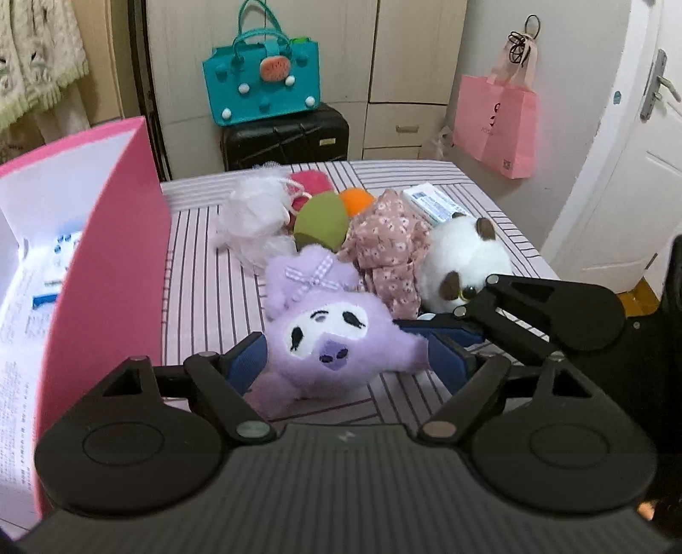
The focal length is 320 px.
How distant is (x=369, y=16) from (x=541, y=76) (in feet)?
1.810

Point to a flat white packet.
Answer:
[431, 204]

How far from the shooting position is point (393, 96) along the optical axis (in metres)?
1.016

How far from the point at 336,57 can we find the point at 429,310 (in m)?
0.947

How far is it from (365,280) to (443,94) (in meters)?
1.144

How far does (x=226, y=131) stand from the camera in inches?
29.99

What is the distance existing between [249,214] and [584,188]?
83.4 cm

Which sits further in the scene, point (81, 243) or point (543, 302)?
point (543, 302)

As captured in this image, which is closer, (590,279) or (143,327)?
(143,327)

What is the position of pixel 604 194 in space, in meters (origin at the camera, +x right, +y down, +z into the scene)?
(0.734, -0.192, 0.659)

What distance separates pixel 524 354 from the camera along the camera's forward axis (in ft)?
0.421

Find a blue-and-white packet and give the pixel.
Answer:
[56, 264]

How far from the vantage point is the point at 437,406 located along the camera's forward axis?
0.574 feet

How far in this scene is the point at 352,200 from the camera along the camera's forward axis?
25.6 centimetres

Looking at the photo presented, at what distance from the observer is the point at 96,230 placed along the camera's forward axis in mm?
115

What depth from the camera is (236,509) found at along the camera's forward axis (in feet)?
0.115

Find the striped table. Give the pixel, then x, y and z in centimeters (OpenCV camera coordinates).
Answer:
(205, 272), at (-11.0, 0.8, 23.6)

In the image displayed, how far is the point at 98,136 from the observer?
187 mm

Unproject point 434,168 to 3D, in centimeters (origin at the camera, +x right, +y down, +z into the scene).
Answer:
(11.9, -12.3, 39.3)

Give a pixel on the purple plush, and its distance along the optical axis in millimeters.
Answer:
[328, 337], 165 millimeters

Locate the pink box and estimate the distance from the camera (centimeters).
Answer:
[111, 255], 13.1 centimeters

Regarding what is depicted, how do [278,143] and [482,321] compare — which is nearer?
[482,321]
